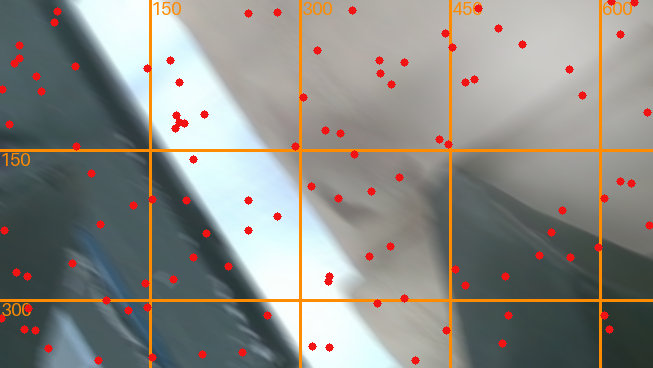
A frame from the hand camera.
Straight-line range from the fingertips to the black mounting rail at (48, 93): 13.4 centimetres.
